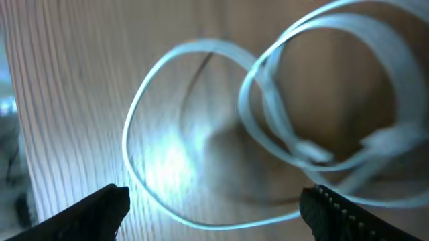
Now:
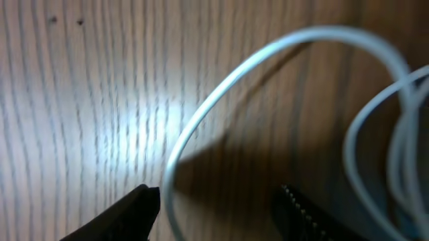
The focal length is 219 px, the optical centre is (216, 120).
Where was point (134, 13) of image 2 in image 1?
[108, 66]
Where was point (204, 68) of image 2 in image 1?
[152, 87]
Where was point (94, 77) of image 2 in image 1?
[93, 108]
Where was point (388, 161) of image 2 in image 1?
[271, 114]
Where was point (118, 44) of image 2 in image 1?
[103, 85]
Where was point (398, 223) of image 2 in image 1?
[291, 154]
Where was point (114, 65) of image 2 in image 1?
[102, 98]
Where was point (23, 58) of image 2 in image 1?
[51, 107]
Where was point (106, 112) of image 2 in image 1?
[103, 127]
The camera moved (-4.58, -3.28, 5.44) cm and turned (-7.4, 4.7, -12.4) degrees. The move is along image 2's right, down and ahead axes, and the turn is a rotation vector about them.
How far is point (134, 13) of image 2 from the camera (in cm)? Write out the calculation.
Match in image 1: (108, 66)
Lens distortion: small
With the camera's turn undone = (108, 66) rotated by (7.4, -4.7, 12.4) degrees = (98, 5)
Shift in x = 98 − 134 = -36 px
Pixels from centre = 98 − 216 = -118 px
Depth = (focal length × move right − pixels from centre × move ahead) / shift = (219 × (-4.58) − (-118) × 5.44) / (-36) = (-1003.02 − (-641.92)) / (-36) = -361.1 / (-36) = 10.0 cm
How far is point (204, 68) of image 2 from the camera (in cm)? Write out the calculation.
Match in image 1: (152, 87)
Lens distortion: small
With the camera's turn undone = (152, 87) rotated by (7.4, -4.7, 12.4) degrees = (142, 40)
Shift in x = 142 − 204 = -62 px
Pixels from centre = 142 − 216 = -74 px
Depth = (focal length × move right − pixels from centre × move ahead) / shift = (219 × (-4.58) − (-74) × 5.44) / (-62) = (-1003.02 − (-402.56)) / (-62) = -600.46 / (-62) = 9.7 cm
